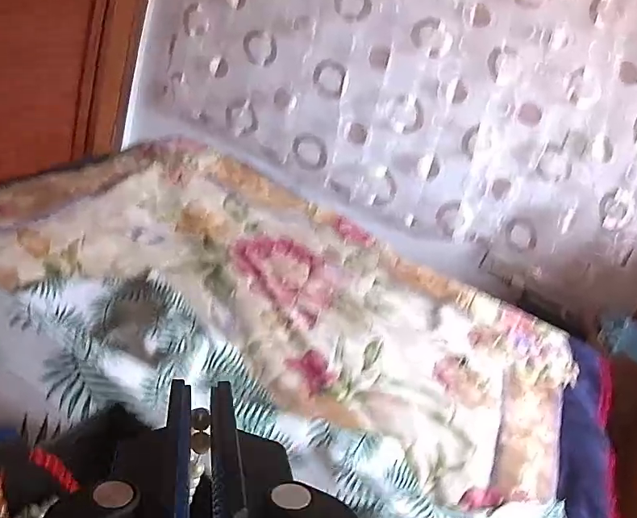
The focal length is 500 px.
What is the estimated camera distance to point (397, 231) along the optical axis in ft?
6.862

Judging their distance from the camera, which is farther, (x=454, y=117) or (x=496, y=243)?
(x=496, y=243)

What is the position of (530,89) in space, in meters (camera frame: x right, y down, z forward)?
(0.835, -0.630, 1.697)

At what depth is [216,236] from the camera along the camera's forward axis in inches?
44.31

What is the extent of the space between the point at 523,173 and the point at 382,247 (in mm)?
855

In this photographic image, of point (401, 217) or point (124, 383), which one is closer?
point (124, 383)

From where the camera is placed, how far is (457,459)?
80.1cm

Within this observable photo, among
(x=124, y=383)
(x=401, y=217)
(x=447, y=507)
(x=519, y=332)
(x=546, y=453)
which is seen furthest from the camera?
(x=401, y=217)

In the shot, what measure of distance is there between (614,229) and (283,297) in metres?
1.491

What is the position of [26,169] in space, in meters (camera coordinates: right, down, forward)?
(-0.713, -0.234, 1.064)

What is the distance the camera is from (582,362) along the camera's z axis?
3.982ft

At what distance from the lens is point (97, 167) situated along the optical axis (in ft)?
3.809

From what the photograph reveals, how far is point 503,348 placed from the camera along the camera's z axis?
45.75 inches

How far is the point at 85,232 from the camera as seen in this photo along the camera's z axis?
896mm

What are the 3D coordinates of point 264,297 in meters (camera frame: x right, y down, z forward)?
(-0.107, 0.077, 0.992)

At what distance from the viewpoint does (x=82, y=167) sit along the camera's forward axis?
45.02 inches

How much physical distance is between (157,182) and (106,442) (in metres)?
0.991

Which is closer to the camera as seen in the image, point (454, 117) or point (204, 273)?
point (204, 273)

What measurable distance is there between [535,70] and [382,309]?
3.929 ft

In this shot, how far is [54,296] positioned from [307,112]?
1492mm

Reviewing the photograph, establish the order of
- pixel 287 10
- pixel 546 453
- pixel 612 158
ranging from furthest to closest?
pixel 287 10
pixel 612 158
pixel 546 453

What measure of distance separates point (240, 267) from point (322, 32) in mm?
1228

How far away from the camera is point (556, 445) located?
92.4 cm
